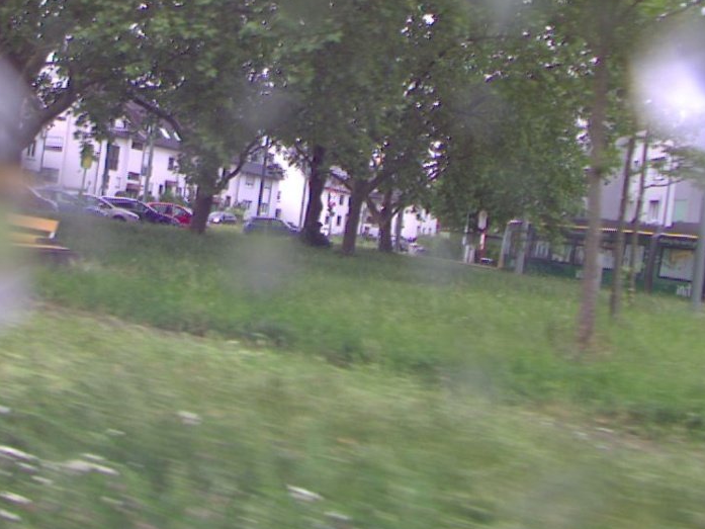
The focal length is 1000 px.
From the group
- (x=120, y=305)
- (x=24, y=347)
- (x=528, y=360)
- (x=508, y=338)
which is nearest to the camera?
(x=24, y=347)

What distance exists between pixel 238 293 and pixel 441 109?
1996cm

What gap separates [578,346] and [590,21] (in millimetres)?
4240

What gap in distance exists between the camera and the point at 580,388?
1042cm

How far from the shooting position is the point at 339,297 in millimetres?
17164

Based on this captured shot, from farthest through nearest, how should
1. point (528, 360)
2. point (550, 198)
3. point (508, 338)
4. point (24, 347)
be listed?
point (550, 198) → point (508, 338) → point (528, 360) → point (24, 347)

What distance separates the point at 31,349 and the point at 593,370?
7.07m

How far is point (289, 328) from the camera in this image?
37.5 feet

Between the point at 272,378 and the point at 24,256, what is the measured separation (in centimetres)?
896

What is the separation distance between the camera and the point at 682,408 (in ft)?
32.0

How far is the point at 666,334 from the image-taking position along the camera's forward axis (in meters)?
18.0

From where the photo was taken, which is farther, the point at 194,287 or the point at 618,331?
the point at 618,331

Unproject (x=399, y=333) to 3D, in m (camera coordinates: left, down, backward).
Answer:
(-0.50, 0.77, -12.04)

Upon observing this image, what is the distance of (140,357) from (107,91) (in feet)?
50.5

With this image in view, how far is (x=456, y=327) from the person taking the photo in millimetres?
15017

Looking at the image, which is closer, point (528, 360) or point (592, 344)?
point (528, 360)

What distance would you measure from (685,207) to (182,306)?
49.7 meters

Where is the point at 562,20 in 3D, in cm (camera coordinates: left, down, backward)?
(-288, -330, -1446)

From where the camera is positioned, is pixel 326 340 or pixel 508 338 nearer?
pixel 326 340

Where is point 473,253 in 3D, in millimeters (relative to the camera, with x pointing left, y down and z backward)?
(-7740, -806, -68811)

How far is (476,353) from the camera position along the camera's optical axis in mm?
12268

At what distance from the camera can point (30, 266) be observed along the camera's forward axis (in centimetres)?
1427

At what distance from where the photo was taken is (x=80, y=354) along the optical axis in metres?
6.62
